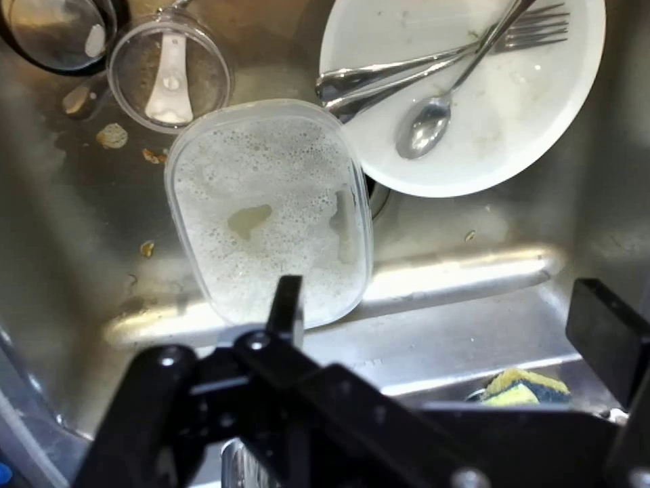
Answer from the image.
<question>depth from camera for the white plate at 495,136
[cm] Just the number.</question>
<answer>42.2</answer>
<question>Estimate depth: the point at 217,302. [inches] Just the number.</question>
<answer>17.3</answer>
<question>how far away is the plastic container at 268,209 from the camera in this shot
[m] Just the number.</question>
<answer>0.399</answer>
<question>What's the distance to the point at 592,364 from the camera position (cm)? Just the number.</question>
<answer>14.4</answer>
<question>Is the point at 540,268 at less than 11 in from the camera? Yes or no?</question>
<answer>No</answer>
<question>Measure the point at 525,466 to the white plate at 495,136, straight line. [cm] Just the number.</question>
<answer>38.2</answer>
